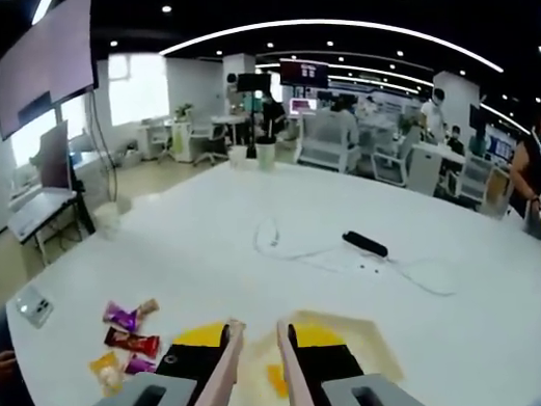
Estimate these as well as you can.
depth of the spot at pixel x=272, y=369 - 21.4 cm
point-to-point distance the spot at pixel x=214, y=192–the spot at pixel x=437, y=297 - 70.1 cm
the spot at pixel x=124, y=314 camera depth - 26.2 cm
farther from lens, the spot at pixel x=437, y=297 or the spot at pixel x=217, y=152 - the spot at pixel x=217, y=152
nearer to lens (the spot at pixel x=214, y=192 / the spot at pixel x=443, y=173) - the spot at pixel x=214, y=192
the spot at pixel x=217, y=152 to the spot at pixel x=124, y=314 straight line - 391.0 cm
